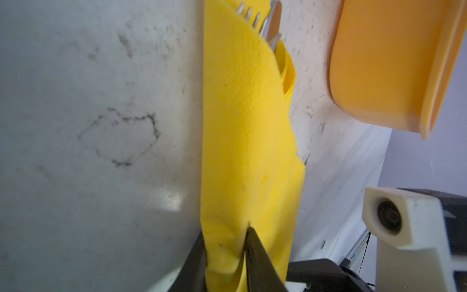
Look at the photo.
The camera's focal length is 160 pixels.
Camera frame question: should the TCP go up or down to point at the orange plastic tub at <398, 43>?
up
Is the orange plastic tub at <398, 43> still farther away than 26 millimeters along the line the tool tip is pointing? Yes or no?
yes
Which direction and how far sideways to align the fingertips with the orange plastic tub at <398, 43> in mm? A rough figure will do.
right: 106 millimeters
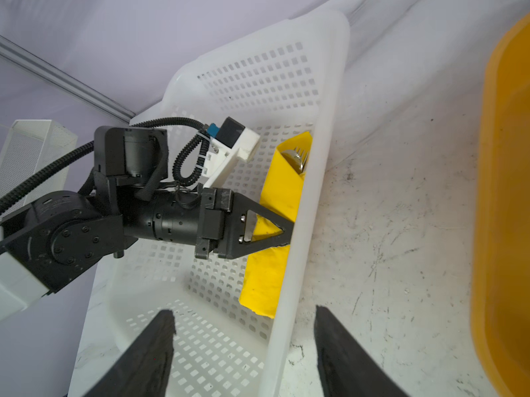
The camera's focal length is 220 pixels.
Camera frame question: should the TCP go up or down to point at the white perforated basket at <267, 81>?
up
Is the white perforated basket at <267, 81> still farther away than 100 millimeters along the line the tool tip is pointing? Yes or no?
yes
Which direction and how far sideways to align the fingertips with the orange-yellow plastic tub at <504, 241> in mm? A rough figure will do.
right: 157 millimeters
